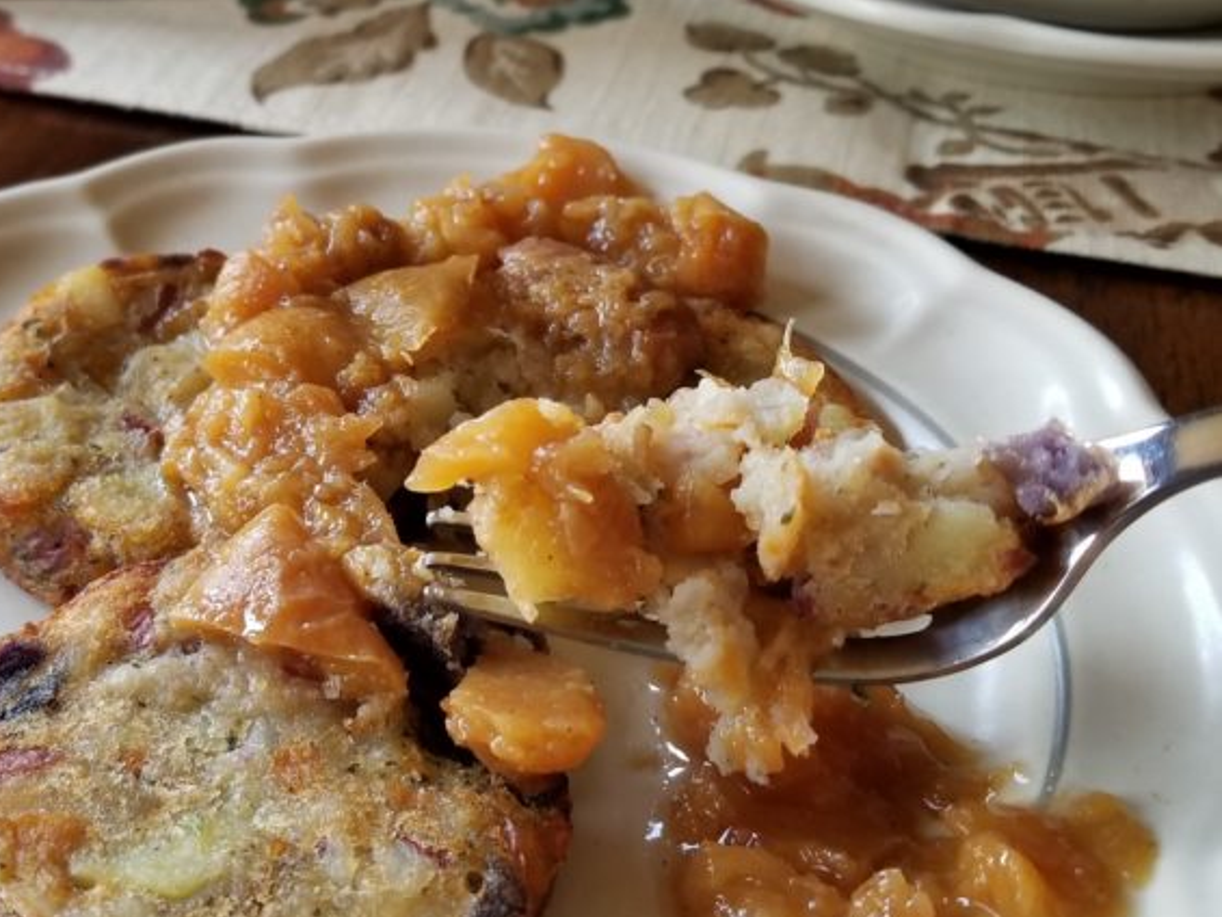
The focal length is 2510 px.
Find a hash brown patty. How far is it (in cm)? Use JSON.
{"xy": [217, 848], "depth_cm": 32.2}
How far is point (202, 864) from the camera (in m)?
0.320
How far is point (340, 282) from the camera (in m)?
0.412
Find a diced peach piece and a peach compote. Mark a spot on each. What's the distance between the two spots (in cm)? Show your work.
Diced peach piece: pixel (288, 602), depth: about 34.3 cm
Peach compote: pixel (881, 851), depth: about 33.4 cm
Gap across the image: about 8.6 cm
Depth gap = 34.3 - 33.4 = 0.9 cm
Total distance = sqrt(gap across the image^2 + depth gap^2) = sqrt(8.6^2 + 0.9^2) = 8.6 cm
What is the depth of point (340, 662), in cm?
34.0
